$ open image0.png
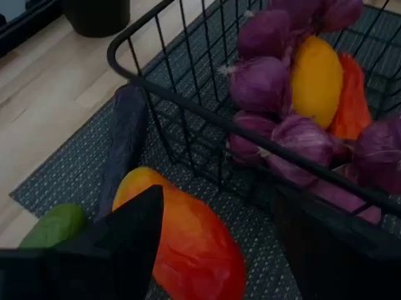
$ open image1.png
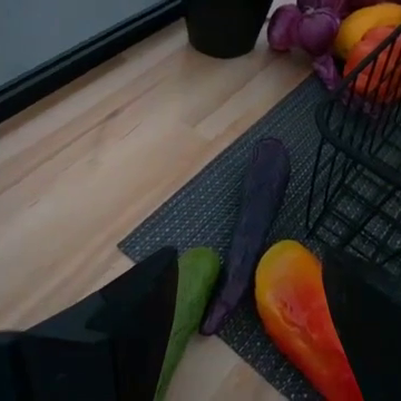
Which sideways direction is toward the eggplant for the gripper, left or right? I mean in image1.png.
right
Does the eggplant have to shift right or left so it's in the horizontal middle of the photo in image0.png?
right
